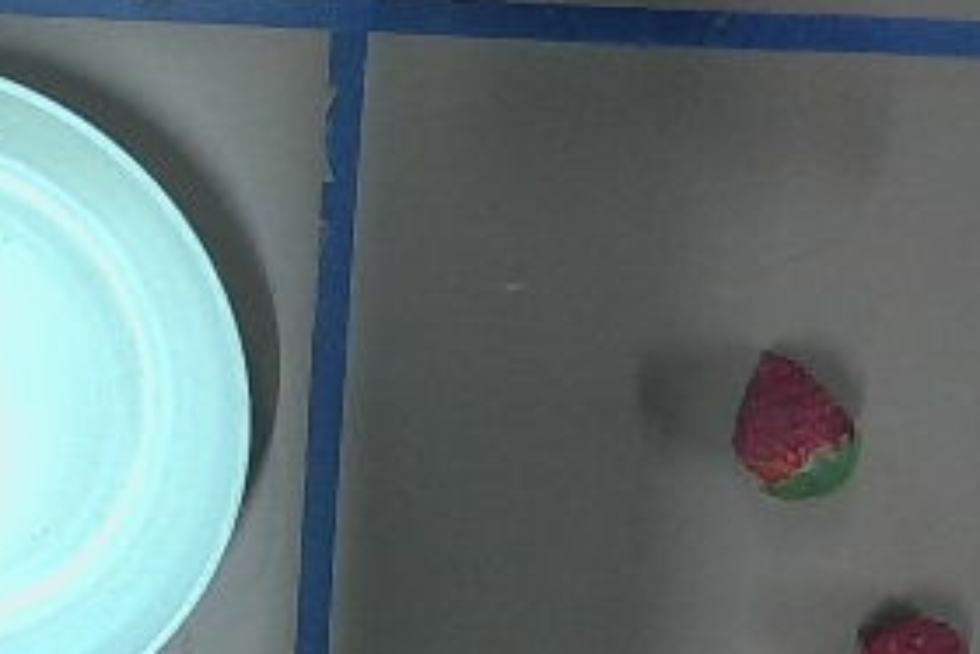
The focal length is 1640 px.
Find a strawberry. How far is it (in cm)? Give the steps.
Location: (796, 438)
Opposite edges: (746, 385), (838, 486)
Size in pixels = √((838 - 746)² + (486 - 385)²) = 137 px
True size ≈ 3.7 cm
Depth = focal length × true size / size in pixels = 1640 × 3.7 / 137 = 44.3 cm
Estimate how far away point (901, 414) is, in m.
0.47
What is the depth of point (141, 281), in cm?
44.6
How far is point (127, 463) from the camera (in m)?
0.46
